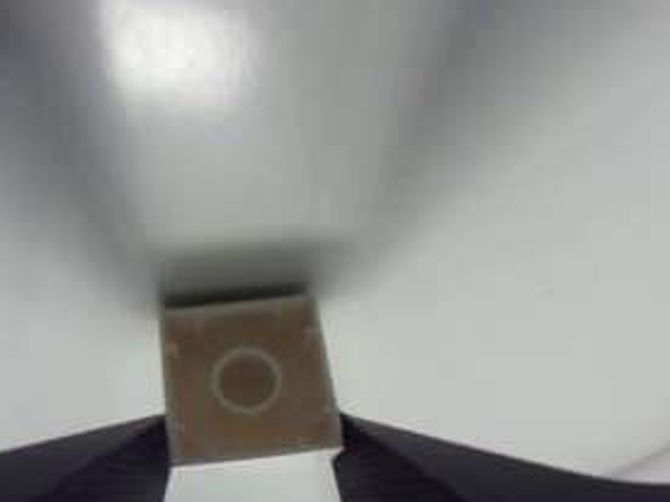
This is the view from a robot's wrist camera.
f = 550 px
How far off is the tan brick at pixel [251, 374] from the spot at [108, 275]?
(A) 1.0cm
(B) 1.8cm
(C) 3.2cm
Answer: (C)
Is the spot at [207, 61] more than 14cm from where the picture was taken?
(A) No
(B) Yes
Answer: (A)
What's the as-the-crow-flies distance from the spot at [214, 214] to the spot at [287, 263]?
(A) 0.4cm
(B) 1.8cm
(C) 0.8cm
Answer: (B)
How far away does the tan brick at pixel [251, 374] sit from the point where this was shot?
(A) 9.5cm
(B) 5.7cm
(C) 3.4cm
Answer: (A)
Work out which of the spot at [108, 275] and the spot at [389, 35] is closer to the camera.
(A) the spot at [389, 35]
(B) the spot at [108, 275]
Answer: (A)
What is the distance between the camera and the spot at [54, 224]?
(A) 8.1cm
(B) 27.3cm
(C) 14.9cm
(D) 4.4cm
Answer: (A)
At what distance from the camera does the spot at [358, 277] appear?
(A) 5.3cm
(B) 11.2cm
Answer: (B)
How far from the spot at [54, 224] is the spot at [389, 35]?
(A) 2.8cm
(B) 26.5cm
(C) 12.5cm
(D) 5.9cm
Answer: (D)
